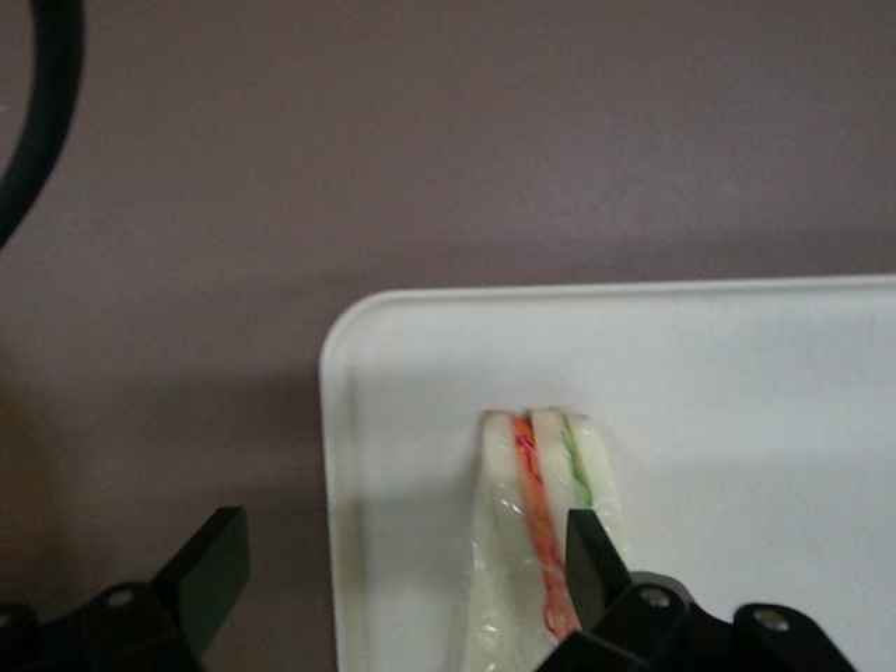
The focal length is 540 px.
Prompt: Which direction and how far sideways to align the fingertips with the tray at (727, 364)?
(A) right: 5 inches
(B) left: 5 inches
Response: (A) right: 5 inches

Prompt: What is the forward (approach-axis) distance from the jaw tips to the tray at (727, 364)?
(A) 3 inches
(B) 23 inches
(C) 11 inches
(D) 6 inches
Response: (A) 3 inches

Prompt: Self-check: in my camera frame, up or down to aim at the tray at (727, 364)?
(A) down
(B) up
Response: (B) up

